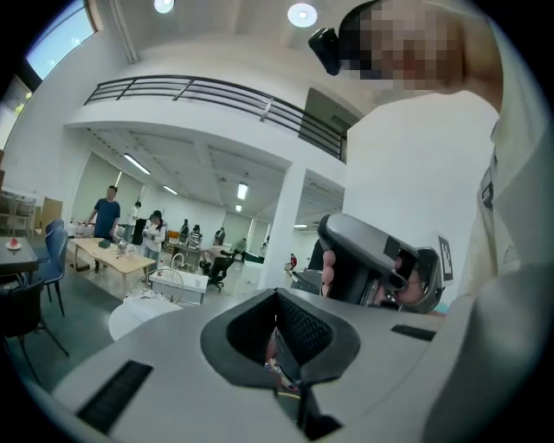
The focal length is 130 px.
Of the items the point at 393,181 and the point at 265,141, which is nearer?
the point at 393,181

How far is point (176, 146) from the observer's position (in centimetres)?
204.2

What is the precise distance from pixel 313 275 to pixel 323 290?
112.0 centimetres

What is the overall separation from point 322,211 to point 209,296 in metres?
4.02

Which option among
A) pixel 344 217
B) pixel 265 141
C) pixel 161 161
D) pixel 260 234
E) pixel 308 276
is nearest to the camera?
pixel 344 217

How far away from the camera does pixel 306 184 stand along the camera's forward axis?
2.77 metres

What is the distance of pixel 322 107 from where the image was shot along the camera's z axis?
2411 millimetres

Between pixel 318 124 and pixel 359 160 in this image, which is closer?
pixel 359 160

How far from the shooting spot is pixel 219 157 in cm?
240.1

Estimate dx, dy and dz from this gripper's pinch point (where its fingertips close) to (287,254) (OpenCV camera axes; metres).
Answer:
(0.146, 0.355, 1.519)

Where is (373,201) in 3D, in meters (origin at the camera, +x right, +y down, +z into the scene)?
(1.267, -0.280, 1.458)

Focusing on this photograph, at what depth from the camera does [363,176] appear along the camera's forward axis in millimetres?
1686

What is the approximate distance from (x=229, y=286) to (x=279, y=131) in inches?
152.71

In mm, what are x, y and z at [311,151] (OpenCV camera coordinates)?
(545, -1090, 1830)

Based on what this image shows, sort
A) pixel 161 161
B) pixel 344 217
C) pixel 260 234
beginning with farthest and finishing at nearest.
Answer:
pixel 260 234 > pixel 161 161 > pixel 344 217

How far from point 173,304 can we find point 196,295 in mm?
801

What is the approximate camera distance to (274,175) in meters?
2.70

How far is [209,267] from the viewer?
3.12 m

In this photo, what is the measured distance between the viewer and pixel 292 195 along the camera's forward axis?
170.5 cm

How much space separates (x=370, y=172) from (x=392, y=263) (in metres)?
2.06

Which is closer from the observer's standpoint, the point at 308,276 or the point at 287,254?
the point at 308,276

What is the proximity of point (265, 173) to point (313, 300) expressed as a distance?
9.494 ft

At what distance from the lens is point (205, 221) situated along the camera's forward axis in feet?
16.06

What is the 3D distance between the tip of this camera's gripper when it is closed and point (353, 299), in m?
0.08

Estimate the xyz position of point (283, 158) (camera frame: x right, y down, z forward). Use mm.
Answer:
(108, -883, 1697)

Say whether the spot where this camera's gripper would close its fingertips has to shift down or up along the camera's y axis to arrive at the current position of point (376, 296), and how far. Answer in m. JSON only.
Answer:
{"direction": "down", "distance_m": 0.027}

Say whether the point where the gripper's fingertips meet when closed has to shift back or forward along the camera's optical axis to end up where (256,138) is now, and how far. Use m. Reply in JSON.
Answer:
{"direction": "forward", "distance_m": 1.473}
